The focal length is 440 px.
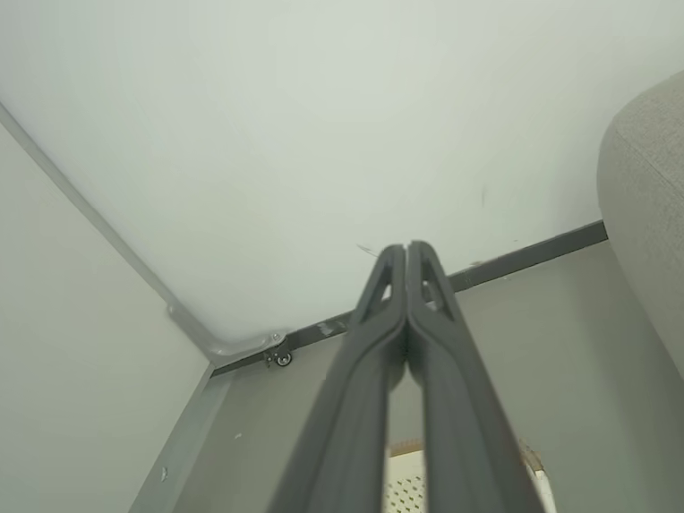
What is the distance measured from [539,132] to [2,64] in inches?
40.73

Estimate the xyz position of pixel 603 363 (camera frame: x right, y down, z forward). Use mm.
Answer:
(414, 168, 655)

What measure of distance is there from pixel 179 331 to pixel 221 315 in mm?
106

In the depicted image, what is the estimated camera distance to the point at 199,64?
83.6 cm

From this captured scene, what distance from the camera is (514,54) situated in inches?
27.95

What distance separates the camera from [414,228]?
0.919m

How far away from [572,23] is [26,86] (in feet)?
3.337

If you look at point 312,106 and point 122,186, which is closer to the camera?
point 312,106

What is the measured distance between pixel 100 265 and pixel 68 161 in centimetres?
23.1

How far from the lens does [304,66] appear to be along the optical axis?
79.6 centimetres

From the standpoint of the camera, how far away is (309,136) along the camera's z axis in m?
0.862

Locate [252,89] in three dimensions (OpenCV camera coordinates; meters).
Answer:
(-0.161, -0.304, 0.839)

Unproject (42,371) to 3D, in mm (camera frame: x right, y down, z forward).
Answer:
(-535, 207, 826)

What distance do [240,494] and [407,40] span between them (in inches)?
34.78

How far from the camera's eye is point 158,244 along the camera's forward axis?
1083 mm

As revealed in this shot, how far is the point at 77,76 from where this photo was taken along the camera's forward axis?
0.900 metres

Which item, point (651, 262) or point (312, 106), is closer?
point (651, 262)

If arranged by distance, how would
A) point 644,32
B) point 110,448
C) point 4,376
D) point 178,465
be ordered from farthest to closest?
point 178,465 → point 110,448 → point 4,376 → point 644,32

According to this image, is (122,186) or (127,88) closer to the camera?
(127,88)

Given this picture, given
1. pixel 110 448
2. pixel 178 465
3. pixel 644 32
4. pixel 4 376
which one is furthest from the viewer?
pixel 178 465

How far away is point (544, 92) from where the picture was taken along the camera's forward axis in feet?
2.400

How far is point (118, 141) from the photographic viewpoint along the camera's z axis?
0.959m

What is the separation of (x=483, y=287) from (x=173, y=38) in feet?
2.514
